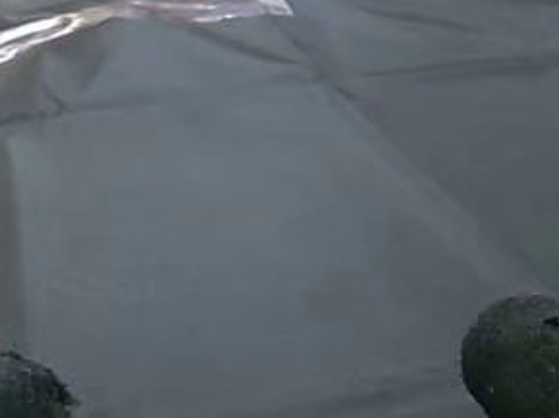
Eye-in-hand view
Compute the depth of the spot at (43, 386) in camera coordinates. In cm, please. 10.0
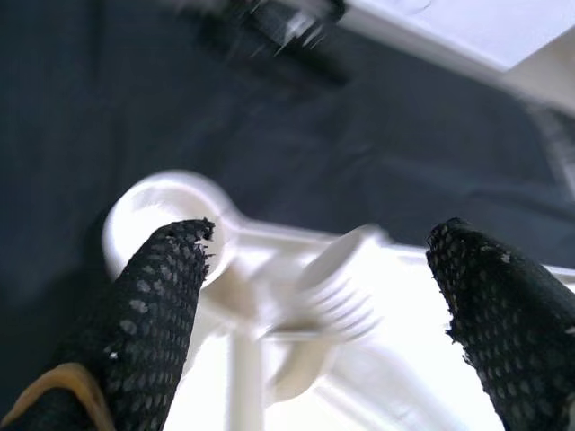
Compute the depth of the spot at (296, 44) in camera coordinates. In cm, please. 28.1
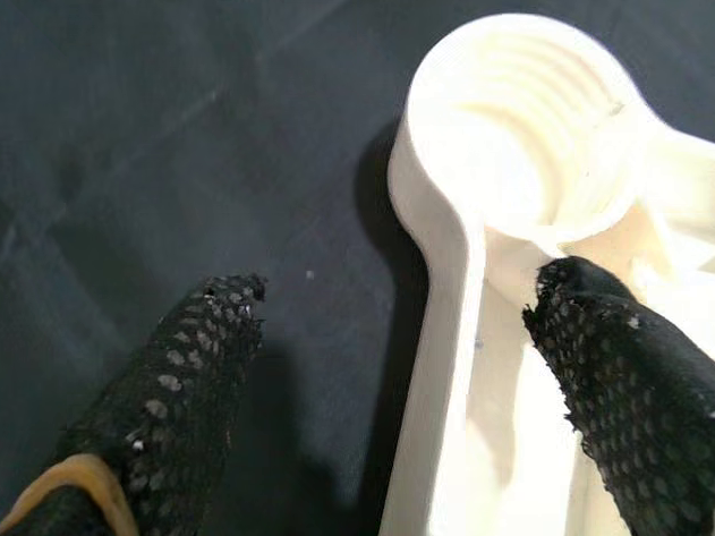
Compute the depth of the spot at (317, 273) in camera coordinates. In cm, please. 16.0
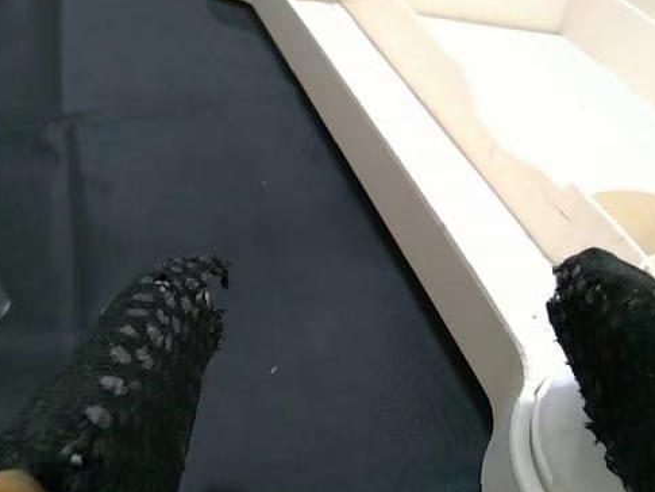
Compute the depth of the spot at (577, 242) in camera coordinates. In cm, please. 16.6
